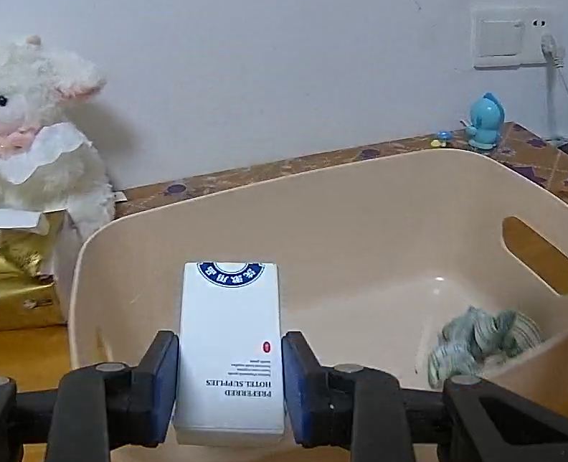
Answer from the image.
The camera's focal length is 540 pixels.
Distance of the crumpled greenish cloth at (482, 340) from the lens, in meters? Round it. 0.34m
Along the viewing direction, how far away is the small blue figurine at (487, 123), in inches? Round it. 26in
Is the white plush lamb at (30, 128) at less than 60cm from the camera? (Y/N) Y
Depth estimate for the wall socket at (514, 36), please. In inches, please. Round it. 27in
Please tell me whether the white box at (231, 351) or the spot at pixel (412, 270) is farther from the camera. The spot at pixel (412, 270)
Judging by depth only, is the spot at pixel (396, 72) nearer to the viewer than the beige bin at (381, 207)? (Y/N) N
